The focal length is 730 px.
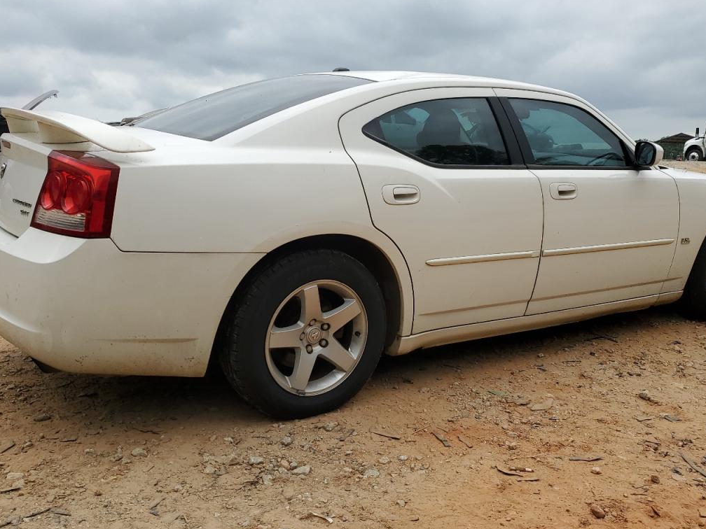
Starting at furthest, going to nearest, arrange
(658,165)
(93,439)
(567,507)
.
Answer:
(658,165) → (93,439) → (567,507)

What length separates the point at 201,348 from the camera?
2.82 m

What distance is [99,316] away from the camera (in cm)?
263

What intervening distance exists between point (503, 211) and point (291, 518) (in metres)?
1.79

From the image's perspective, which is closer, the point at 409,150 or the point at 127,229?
the point at 127,229

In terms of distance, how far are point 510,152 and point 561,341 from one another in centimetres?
131

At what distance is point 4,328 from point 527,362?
8.41 ft

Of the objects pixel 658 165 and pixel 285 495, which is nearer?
pixel 285 495

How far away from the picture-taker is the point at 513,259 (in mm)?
3563

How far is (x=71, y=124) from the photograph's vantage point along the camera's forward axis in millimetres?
2647

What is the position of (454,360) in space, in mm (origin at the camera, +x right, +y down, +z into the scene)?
(551, 520, 3969)

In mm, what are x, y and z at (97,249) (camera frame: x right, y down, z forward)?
(-886, -53, 2569)

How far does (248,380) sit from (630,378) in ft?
6.76

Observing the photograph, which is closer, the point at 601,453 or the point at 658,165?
the point at 601,453

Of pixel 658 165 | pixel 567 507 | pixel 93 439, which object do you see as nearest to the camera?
pixel 567 507

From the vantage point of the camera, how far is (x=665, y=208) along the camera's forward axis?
14.0 feet

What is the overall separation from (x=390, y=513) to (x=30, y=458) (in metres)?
1.36

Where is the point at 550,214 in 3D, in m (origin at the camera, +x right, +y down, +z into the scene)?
(1.00, -0.25, 3.68)

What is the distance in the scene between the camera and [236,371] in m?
2.88

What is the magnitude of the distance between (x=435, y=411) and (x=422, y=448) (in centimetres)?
38

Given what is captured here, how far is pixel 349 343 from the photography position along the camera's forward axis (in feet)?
10.5

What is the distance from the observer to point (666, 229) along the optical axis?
14.1 feet

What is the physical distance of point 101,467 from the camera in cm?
272
